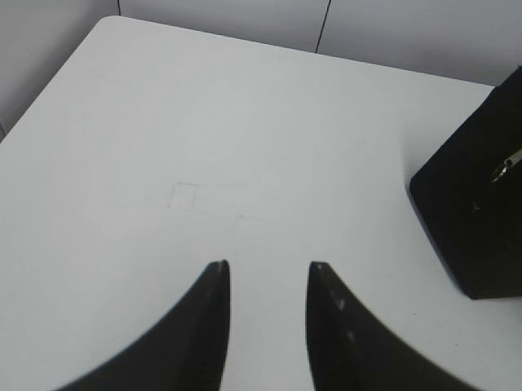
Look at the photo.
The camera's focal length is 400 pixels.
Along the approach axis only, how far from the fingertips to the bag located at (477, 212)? Approximately 24.7 cm.
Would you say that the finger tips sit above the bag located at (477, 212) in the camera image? No.
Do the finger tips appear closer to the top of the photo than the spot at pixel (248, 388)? Yes.
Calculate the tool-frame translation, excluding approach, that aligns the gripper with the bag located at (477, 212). 19.8 cm right, 8.5 cm down.
